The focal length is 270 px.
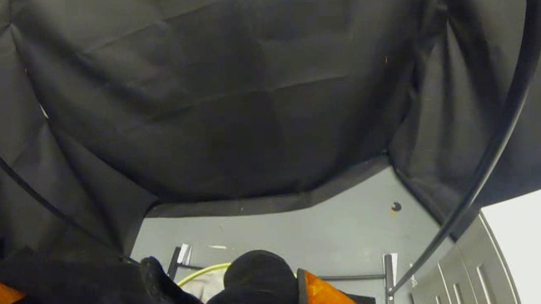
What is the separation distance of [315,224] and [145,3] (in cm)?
111.9

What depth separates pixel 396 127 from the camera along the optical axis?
3.587 ft

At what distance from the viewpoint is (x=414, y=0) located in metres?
0.662

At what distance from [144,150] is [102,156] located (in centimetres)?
20.1

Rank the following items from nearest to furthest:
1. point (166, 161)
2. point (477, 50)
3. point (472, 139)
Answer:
point (477, 50)
point (472, 139)
point (166, 161)

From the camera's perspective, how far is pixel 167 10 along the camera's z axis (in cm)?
67.8

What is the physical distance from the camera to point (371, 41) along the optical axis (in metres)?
0.767

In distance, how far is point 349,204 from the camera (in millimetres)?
1080

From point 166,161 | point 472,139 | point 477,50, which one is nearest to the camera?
point 477,50

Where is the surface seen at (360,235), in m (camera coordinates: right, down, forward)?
(0.345, 0.364, 0.944)

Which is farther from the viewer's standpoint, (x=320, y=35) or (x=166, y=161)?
(x=166, y=161)

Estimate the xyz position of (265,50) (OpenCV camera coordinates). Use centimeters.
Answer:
(-1.9, -35.4, 77.0)

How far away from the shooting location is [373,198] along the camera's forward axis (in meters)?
1.068

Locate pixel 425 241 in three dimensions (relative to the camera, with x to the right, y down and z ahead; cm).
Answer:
(57.5, 37.7, 82.7)

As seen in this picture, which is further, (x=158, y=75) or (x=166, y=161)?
(x=166, y=161)

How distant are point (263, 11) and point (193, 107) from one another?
0.415m

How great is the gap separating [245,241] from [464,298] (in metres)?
0.885

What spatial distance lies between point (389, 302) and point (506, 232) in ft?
1.905

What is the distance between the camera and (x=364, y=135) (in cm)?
105.1

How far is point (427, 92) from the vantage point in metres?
0.891

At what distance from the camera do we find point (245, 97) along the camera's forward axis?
0.858 metres

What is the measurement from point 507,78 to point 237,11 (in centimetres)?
83.8

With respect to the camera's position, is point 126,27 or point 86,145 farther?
point 86,145
